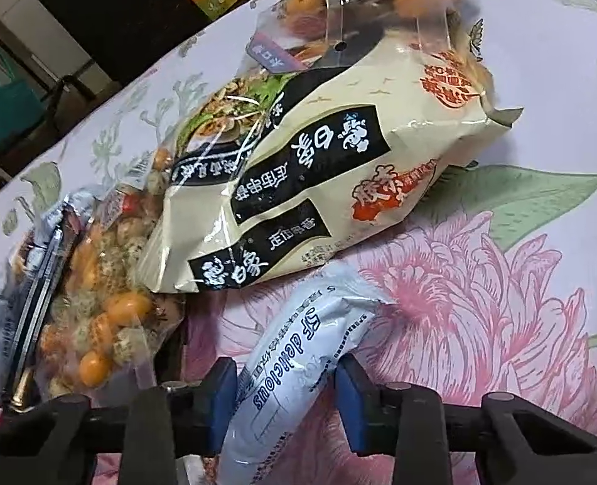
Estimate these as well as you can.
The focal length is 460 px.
Prompt: Need the farther of the white bar wrapper at <308, 355> and the cream noodle bag at <339, 166> from the camera.
Response: The cream noodle bag.

Prompt: Which sits further from the lens, point <316, 472> or point <177, 255>?
Response: Point <177, 255>.

Prompt: Looking at this photo, what's the depth of point <394, 136>?
Response: Roughly 14.4 centimetres.

